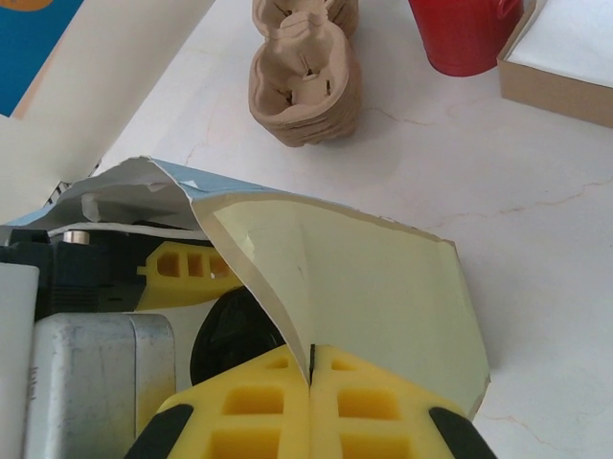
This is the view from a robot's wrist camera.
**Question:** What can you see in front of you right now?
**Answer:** My yellow gripper is at a pale, bent sheet of card above a white marbled surface, with stacked brown cardboard cup carriers, a red container and a cardboard box further back, and some electronic-looking items at the left.

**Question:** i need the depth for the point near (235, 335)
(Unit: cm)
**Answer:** Approx. 17.4 cm

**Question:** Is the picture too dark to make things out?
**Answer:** No, the scene is bright enough to see things clearly.

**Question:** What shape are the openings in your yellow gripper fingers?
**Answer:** They are roughly rectangular, with some slanted edges.

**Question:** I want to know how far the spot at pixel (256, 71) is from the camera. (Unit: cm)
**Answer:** Approx. 38.6 cm

